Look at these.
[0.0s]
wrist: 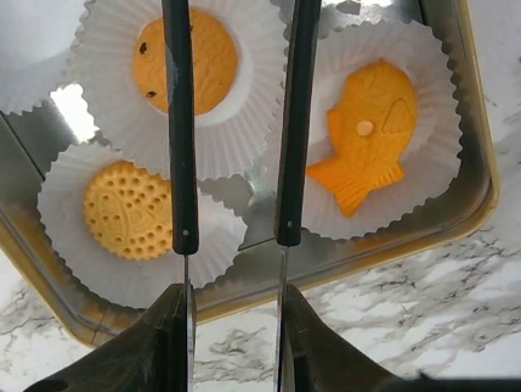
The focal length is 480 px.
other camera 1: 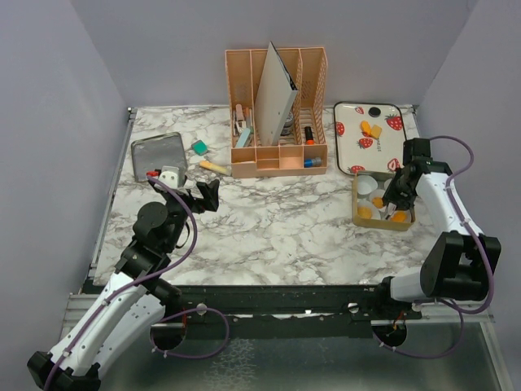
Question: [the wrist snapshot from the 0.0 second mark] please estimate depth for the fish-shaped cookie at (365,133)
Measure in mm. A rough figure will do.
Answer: The depth is 196 mm.

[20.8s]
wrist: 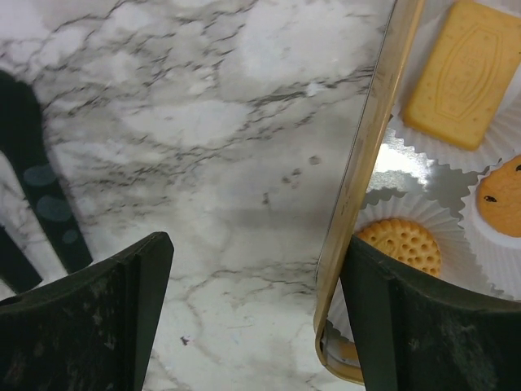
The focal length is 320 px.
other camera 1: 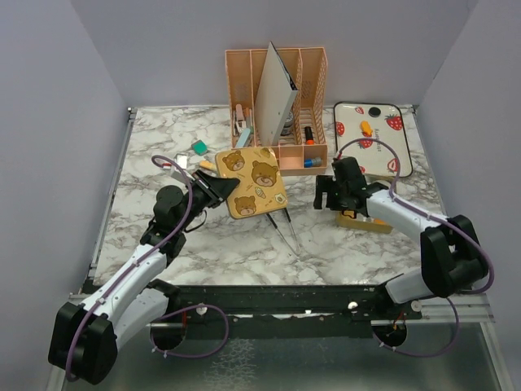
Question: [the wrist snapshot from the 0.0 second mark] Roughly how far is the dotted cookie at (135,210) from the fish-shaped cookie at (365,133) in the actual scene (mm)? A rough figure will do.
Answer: Close to 108 mm.

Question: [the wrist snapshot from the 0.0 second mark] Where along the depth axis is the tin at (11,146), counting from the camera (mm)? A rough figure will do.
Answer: 216 mm or so.

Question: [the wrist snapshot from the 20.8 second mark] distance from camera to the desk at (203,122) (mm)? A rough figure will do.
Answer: Close to 180 mm.

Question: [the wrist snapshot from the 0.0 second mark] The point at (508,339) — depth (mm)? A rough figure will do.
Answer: Depth: 270 mm.

